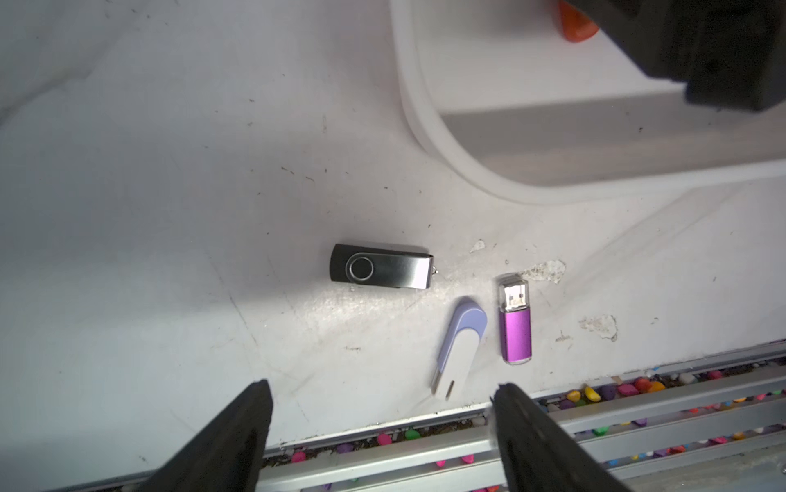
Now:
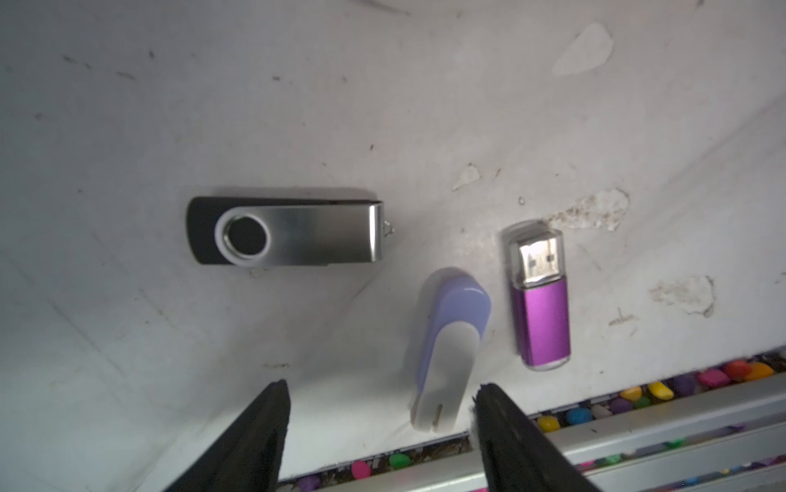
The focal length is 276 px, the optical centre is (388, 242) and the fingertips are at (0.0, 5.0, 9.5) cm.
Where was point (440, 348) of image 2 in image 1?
[456, 345]
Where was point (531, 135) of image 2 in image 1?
[513, 227]
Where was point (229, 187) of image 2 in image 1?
[350, 239]
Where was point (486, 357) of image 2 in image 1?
[481, 354]
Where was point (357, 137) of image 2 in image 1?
[422, 220]
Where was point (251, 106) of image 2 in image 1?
[370, 199]
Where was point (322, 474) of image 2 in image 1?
[354, 442]
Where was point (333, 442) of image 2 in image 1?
[378, 407]
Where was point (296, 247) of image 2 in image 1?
[385, 276]
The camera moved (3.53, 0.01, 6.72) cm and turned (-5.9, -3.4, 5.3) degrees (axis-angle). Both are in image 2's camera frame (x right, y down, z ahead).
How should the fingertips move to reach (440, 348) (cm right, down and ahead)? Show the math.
Match in image 1: (456, 345)
Lens distortion: small, but non-square pixels can throw off triangulation
Depth ~ 9.8 cm
Right of the camera ~ 1.9 cm
Down from the camera ~ 3.5 cm
Offset = (right, down, depth) - fingertips = (1.9, 3.5, 9.8) - (0.0, 5.0, 9.5) = (1.9, -1.5, 0.3) cm
Would closing now pinch that exact spot? maybe
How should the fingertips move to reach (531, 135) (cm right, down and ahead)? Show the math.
Match in image 1: (513, 227)
Lens distortion: small, but non-square pixels can throw off triangulation
Depth ~ 8.7 cm
Right of the camera ~ 4.5 cm
Down from the camera ~ -3.1 cm
Offset = (right, down, depth) - fingertips = (4.5, -3.1, 8.7) - (0.0, 5.0, 9.5) = (4.5, -8.1, -0.8) cm
Would closing now pinch that exact spot? no
